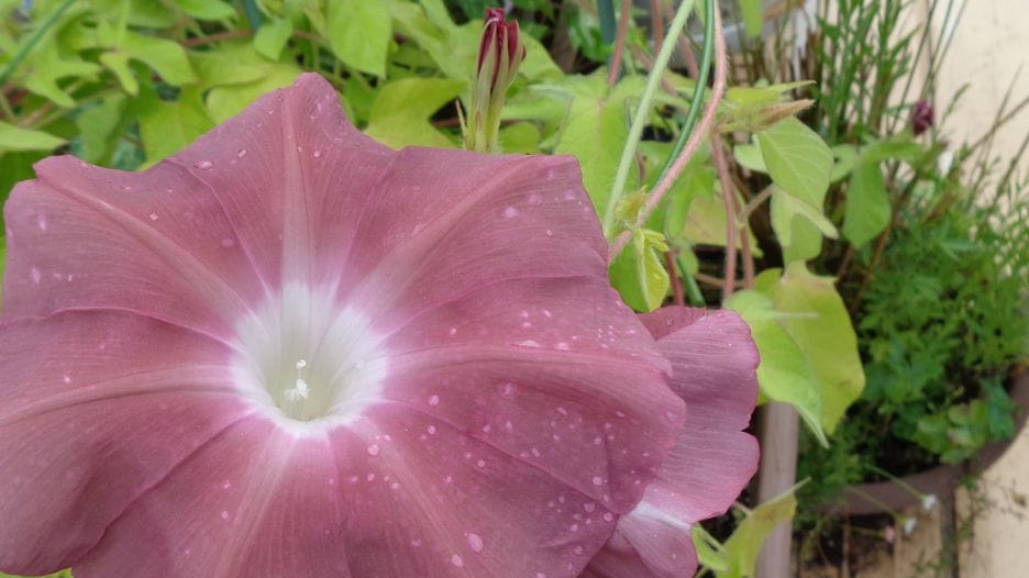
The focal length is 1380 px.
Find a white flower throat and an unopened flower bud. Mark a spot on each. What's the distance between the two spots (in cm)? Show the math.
White flower throat: pixel (308, 359), depth ≈ 27.5 cm
Unopened flower bud: pixel (493, 78), depth ≈ 26.2 cm
Difference in the image plane ≈ 6.4 cm
Depth difference = 27.5 - 26.2 = 1.3 cm
Distance = sqrt(difference in the image plane^2 + depth difference^2) = sqrt(6.4^2 + 1.3^2) = 6.5 cm
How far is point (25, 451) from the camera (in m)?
0.228
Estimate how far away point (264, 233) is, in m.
0.260
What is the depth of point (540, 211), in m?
0.245
